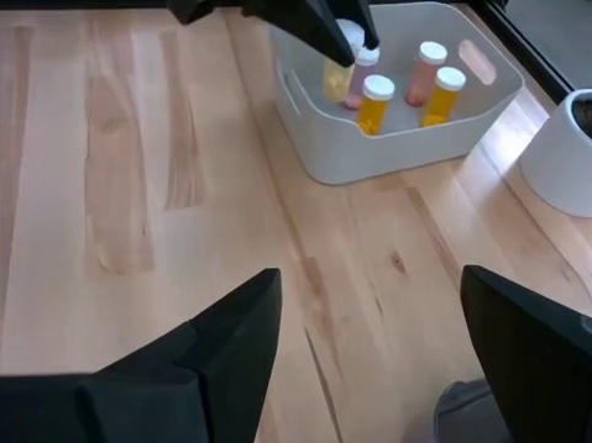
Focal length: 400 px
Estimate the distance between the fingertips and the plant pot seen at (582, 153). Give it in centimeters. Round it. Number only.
30

